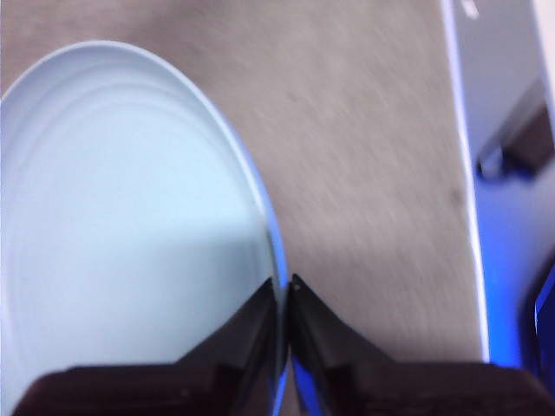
(1) How far does the camera sit from the spot at (39,87)? Reply in plain English.
Solution: In camera coordinates, the spot at (39,87) has a depth of 185mm.
(2) How far from the spot at (289,301) is the spot at (157,223)? Reply in plain English.
Solution: The distance from the spot at (157,223) to the spot at (289,301) is 84mm.
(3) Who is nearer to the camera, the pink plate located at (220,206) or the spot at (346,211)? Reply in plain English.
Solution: I can't tell, because I don't see any pink plate.
(4) Where in the image do you see a plate, and how far from the camera (in mm)?
Solution: (130,216), 180mm
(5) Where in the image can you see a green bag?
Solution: The camera can't see the green bag from here.
